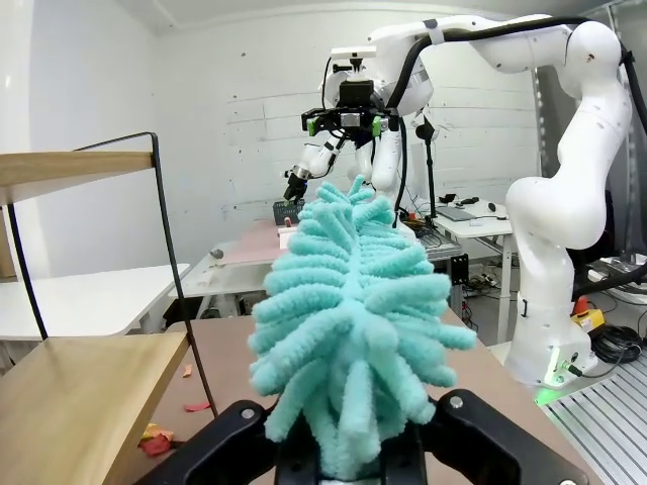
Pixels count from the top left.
> Depth to the spot at (8,244), please. In meters, please. No need to be exact.
Around 1.5 m.
> Distance of the duster at (348,332) relative to the spot at (617,177) in meters? No need to be exact.
Around 3.3 m.
> Of the spot at (248,28) and the duster at (348,332), which is a longer way from the camera?
The spot at (248,28).
> Taking depth into account, what's the distance between the spot at (290,71) and the spot at (248,28) in meters? No need to be exact.
Around 0.6 m.
> how far is it the spot at (475,270) to the spot at (8,244)
In meters, please. No need to be exact.
Around 3.6 m.
> Which of these two is further from the camera: the spot at (113,465), the spot at (290,71)?
The spot at (290,71).
> Identify whichever of the spot at (475,270) and the spot at (139,230) lies farther from the camera.
The spot at (475,270).
> what is distance of the spot at (617,177) to the camera
In meters, please. No need to be exact.
Around 2.3 m.
